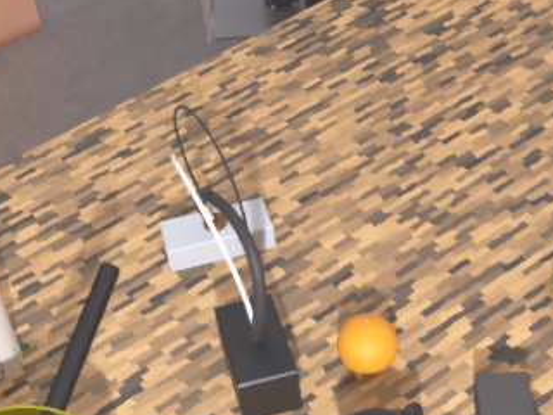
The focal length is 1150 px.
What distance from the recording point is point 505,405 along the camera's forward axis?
1114 mm

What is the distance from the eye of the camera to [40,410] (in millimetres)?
1073

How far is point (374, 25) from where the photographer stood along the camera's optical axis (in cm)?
167.6

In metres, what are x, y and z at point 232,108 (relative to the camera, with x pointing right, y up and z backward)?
(-0.060, 0.136, -1.565)

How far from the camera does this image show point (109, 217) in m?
1.428

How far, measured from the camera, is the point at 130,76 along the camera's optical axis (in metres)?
2.694

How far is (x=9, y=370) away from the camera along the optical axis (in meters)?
1.236

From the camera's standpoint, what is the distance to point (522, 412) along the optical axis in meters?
1.107

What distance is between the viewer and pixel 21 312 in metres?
1.322

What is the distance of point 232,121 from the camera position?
1.543m
